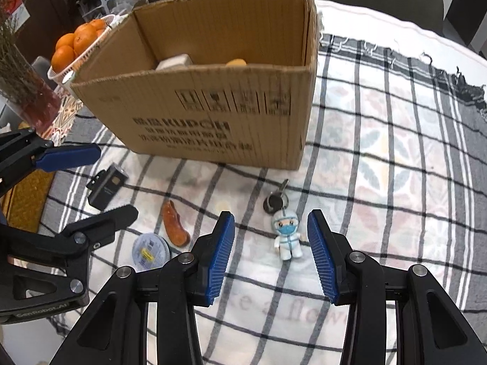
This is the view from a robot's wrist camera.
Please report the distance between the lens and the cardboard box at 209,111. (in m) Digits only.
0.157

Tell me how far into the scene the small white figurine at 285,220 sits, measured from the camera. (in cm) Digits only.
20.4

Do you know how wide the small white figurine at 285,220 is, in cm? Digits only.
2.2

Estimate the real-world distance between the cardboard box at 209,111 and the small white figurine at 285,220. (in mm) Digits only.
123

